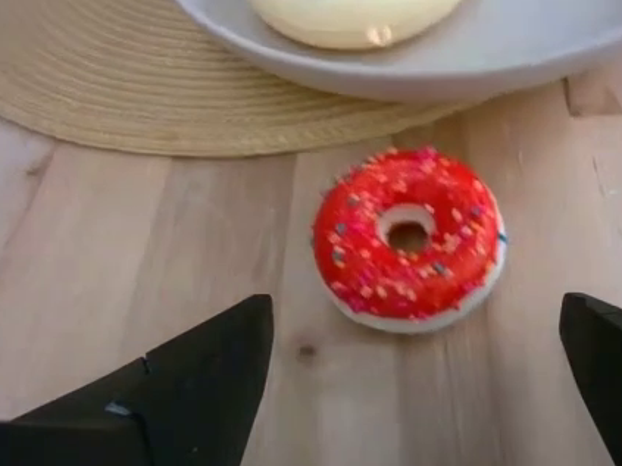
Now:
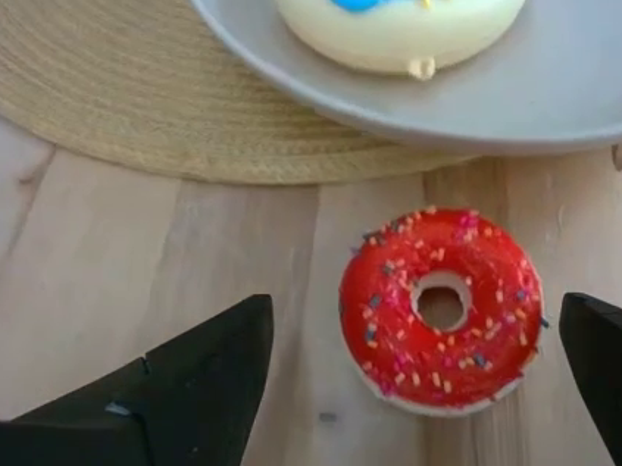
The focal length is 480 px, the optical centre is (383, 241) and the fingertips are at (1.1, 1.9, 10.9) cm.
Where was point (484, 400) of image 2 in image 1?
[449, 310]
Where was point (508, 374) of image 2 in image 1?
[469, 283]
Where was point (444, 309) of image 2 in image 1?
[414, 243]
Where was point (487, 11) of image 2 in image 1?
out of view
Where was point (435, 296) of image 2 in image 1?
[406, 235]
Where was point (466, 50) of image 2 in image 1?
[423, 20]
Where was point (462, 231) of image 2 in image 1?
[422, 165]
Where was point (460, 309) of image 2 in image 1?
[425, 237]
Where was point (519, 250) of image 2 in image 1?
[475, 177]
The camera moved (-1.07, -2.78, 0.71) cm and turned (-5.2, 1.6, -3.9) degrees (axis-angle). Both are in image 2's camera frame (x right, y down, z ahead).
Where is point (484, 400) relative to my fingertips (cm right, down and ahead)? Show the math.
Same point in image 1: (449, 310)
Lens distortion: small
Without the rotation = (449, 310) rotated by (5.2, -1.6, 3.9) degrees = (432, 270)
Shift in y = 270 - 400 = -130 px
Pixels from centre = 270 - 241 = 29 px
Depth = (focal length × move down - pixels from centre × move ahead) / shift = (480 × (-2.78) - 29 × 0.71) / (-130) = (-1334.4 - 20.59) / (-130) = -1354.99 / (-130) = 10.4 cm
Right of the camera = (x - centre x) × depth / focal length = (484 - 383) × 10.4 / 480 = 2.2 cm
Down from the camera = (y - centre y) × depth / focal length = (400 - 241) × 10.4 / 480 = 3.4 cm
From the fingertips = (right, down, depth) - fingertips = (2.2, 3.4, 10.4) - (1.1, 1.9, 10.9) = (1.1, 1.5, -0.5) cm
Between the fingers? maybe
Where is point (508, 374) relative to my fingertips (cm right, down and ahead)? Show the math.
Same point in image 1: (469, 283)
Lens distortion: small
Without the rotation = (469, 283) rotated by (5.2, -1.6, 3.9) degrees = (453, 245)
Shift in y = 245 - 374 = -129 px
Pixels from centre = 245 - 241 = 4 px
Depth = (focal length × move down - pixels from centre × move ahead) / shift = (480 × (-2.78) - 4 × 0.71) / (-129) = (-1334.4 - 2.84) / (-129) = -1337.24 / (-129) = 10.4 cm
Right of the camera = (x - centre x) × depth / focal length = (508 - 383) × 10.4 / 480 = 2.7 cm
Down from the camera = (y - centre y) × depth / focal length = (374 - 241) × 10.4 / 480 = 2.9 cm
From the fingertips = (right, down, depth) - fingertips = (2.7, 2.9, 10.4) - (1.1, 1.9, 10.9) = (1.6, 1.0, -0.5) cm
Between the fingers? yes
